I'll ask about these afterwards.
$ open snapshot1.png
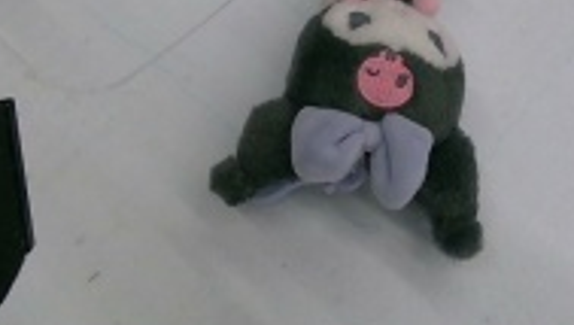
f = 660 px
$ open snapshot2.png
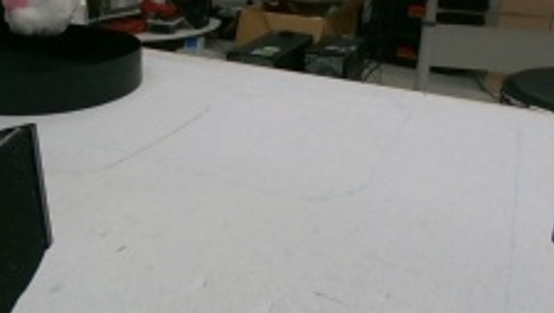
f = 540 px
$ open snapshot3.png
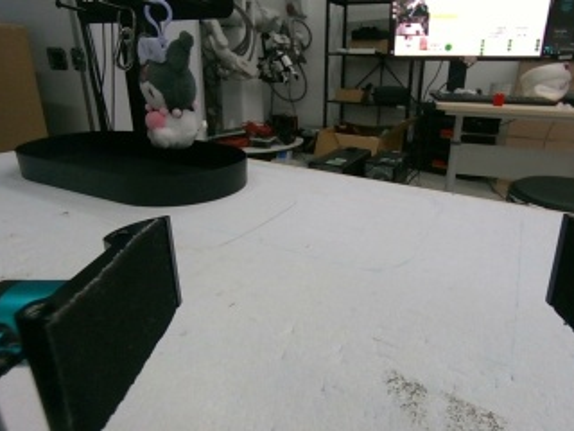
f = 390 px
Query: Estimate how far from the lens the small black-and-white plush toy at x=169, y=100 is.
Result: 43.9 cm
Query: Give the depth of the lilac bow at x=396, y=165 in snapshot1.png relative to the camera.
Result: 21.0 cm
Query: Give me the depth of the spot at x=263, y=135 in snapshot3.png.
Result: 308.0 cm
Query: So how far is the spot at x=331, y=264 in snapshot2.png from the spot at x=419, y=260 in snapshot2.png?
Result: 3.8 cm
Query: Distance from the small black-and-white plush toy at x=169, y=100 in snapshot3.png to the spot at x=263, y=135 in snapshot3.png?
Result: 268.8 cm
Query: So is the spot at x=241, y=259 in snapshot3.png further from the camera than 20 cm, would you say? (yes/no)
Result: yes
